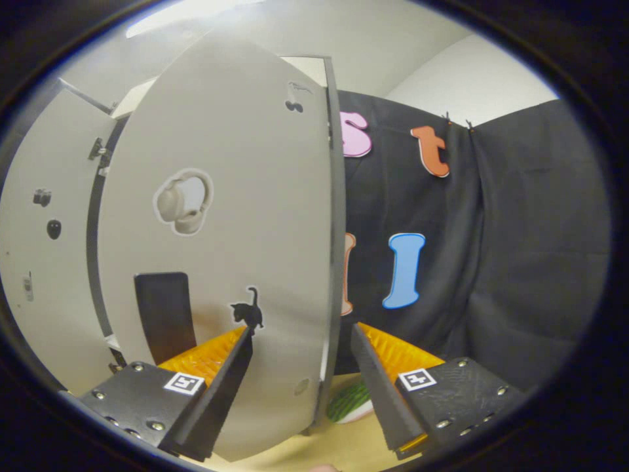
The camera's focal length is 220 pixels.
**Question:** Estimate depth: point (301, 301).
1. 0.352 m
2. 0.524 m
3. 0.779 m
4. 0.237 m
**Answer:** 4. 0.237 m

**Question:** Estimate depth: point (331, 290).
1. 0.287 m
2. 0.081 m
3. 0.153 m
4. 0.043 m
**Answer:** 1. 0.287 m

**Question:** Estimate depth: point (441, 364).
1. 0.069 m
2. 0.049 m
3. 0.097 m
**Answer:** 1. 0.069 m

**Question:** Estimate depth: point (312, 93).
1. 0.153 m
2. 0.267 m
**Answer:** 2. 0.267 m

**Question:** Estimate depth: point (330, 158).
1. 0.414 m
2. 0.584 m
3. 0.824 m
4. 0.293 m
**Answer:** 4. 0.293 m

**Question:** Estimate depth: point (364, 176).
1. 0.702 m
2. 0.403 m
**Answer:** 1. 0.702 m

